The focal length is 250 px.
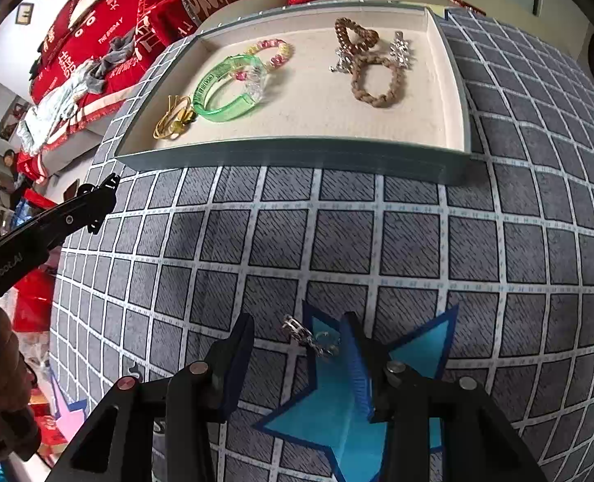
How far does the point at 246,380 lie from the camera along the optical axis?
134 mm

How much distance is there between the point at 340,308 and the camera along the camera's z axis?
132 mm

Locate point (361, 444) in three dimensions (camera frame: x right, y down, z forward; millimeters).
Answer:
(37, 114, 104)

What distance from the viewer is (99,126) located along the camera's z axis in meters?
1.003

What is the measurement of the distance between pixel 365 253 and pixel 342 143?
0.061m

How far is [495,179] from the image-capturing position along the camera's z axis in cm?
12.3

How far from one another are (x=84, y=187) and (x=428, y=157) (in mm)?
224

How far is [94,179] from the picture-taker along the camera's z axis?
270 millimetres

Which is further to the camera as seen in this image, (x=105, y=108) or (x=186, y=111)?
(x=105, y=108)

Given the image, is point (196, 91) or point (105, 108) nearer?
point (196, 91)

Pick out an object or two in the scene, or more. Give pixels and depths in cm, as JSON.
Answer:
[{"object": "blue star", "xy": [343, 423], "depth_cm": 11.2}, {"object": "small silver clip", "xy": [309, 338], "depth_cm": 13.2}]

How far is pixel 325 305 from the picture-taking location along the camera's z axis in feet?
0.441

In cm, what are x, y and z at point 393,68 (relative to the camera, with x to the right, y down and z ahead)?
(8.0, -14.6, 16.2)

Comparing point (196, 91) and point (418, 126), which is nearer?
point (418, 126)

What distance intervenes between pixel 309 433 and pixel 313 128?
0.199 metres

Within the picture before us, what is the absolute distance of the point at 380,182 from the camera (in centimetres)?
14.5

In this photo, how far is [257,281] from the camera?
0.150 m

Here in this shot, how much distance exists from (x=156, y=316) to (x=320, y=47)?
0.935ft
